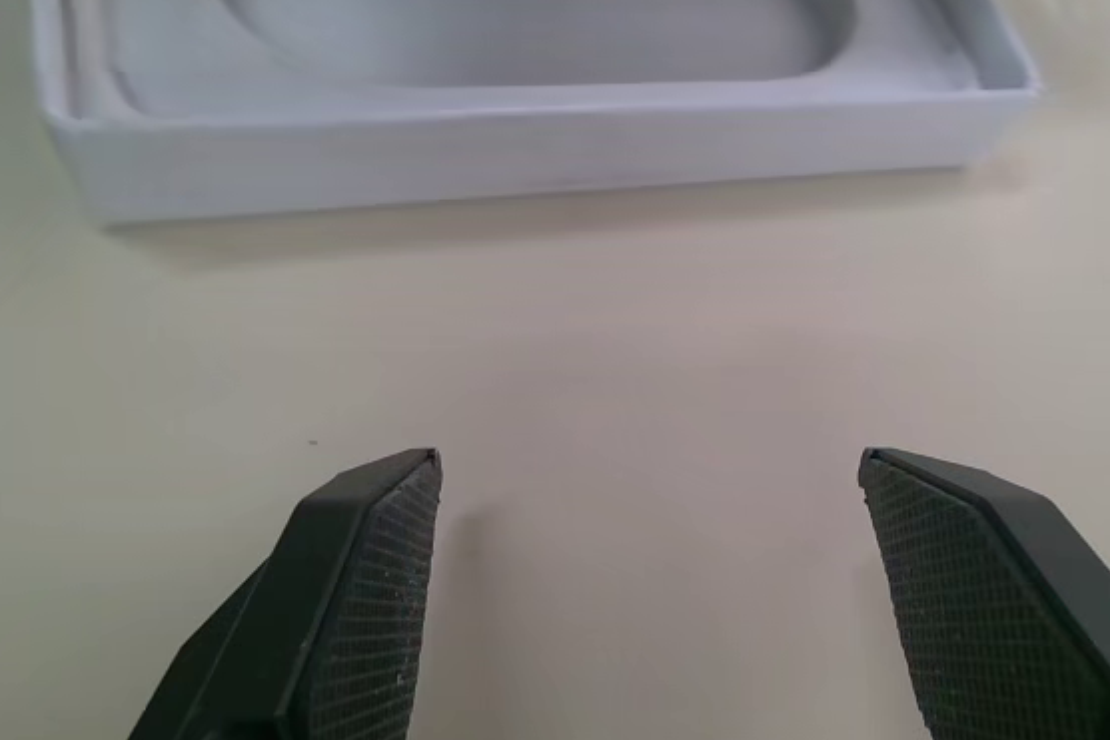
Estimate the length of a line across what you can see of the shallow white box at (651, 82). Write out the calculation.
True span ≈ 19.0 cm
Edge pixels: (38, 82), (1037, 82)
Apparent span = 1037 − 38 = 999 px
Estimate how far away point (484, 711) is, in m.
0.100
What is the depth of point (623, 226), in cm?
14.4
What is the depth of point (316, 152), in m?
0.127
